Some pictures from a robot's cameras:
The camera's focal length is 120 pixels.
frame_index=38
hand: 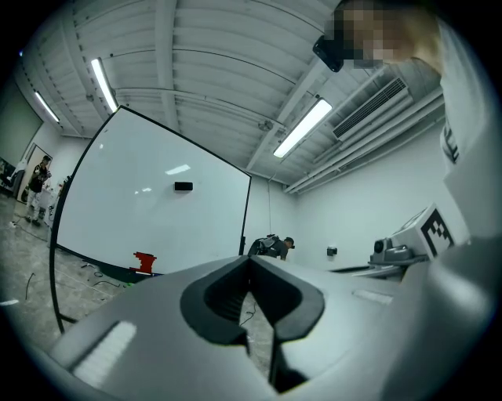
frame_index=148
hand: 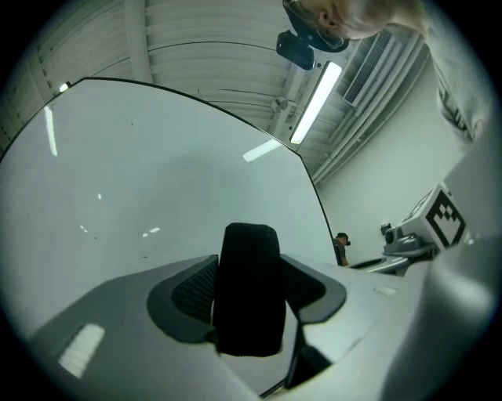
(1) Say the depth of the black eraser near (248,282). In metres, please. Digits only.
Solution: 0.08
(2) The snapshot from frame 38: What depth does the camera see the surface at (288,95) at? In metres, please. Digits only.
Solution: 1.13
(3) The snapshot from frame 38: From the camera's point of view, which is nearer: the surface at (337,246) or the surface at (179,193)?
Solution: surface at (179,193)
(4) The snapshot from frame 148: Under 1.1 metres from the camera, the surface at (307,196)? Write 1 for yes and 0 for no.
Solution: 1
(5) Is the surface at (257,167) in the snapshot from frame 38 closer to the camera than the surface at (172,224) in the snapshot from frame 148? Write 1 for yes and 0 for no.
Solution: 0
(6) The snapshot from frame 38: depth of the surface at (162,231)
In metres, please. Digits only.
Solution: 0.51
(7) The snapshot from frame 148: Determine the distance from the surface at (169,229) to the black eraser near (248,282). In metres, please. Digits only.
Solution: 0.14
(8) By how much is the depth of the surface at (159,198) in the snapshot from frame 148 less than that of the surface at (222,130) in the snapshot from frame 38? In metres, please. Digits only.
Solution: 1.67
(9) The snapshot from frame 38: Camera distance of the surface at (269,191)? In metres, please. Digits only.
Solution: 2.83
